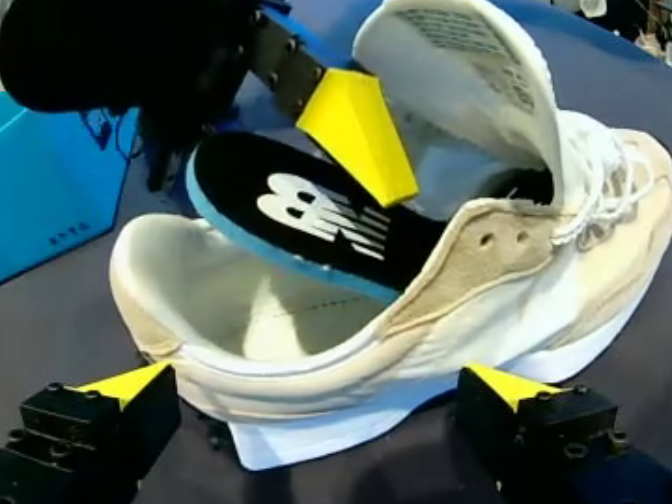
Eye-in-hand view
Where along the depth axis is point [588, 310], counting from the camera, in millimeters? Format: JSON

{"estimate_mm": 139}

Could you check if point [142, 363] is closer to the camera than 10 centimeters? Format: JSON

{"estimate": false}

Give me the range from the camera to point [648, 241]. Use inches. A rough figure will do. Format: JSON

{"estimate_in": 6}

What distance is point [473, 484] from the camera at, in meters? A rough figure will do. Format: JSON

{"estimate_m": 0.15}

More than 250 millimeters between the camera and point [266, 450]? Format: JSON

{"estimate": false}

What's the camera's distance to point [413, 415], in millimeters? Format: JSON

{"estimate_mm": 175}

